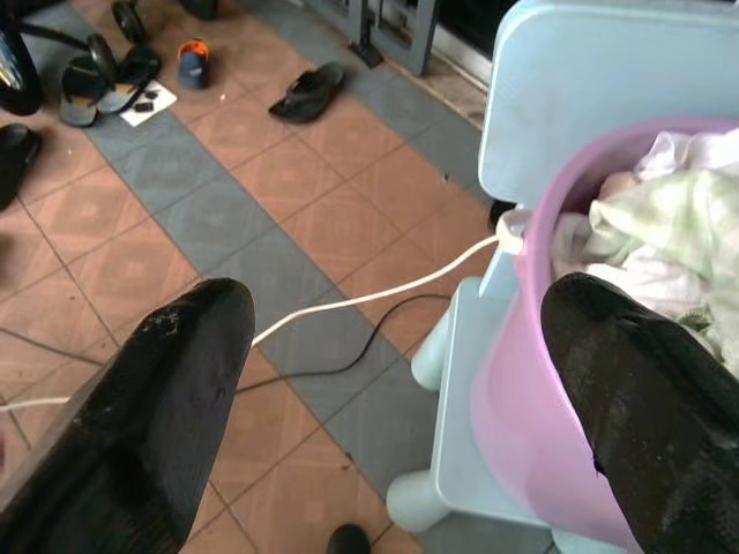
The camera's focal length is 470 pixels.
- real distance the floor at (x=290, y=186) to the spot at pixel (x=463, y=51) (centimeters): 56.4
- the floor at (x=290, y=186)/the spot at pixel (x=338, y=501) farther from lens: floor at (x=290, y=186)
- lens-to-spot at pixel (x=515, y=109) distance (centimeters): 38.4
